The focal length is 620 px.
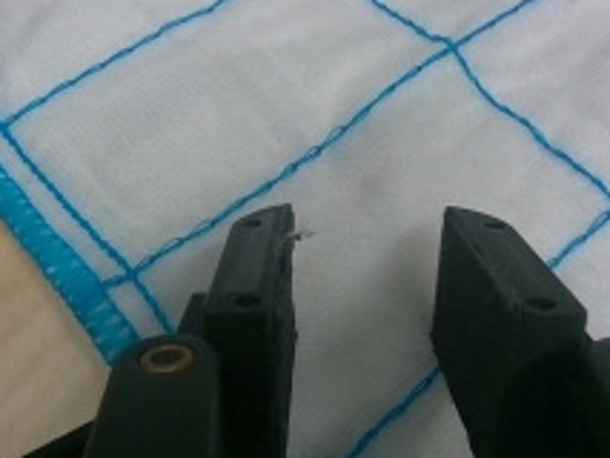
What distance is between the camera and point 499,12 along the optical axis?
0.145 meters

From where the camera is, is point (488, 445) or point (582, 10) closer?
point (488, 445)

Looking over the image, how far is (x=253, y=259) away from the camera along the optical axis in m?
0.083

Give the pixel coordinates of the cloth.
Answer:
[562,67]

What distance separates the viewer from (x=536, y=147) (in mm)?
129

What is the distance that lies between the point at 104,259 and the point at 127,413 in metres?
0.060

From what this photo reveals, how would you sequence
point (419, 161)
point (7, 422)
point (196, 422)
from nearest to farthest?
point (196, 422) < point (7, 422) < point (419, 161)

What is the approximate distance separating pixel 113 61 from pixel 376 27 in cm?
5.9

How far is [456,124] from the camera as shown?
131 mm

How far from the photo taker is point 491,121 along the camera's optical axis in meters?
0.132

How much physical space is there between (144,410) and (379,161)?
0.079 meters

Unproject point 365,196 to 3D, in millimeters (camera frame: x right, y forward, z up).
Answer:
(12, 124, 6)

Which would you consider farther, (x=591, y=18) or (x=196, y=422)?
(x=591, y=18)

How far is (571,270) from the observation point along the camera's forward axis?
0.118m

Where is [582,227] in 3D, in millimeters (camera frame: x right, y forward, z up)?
(55, 122, 0)

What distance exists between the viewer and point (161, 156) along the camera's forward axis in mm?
127

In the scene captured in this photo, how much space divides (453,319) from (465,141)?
54 mm

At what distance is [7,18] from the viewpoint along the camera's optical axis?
5.56 inches
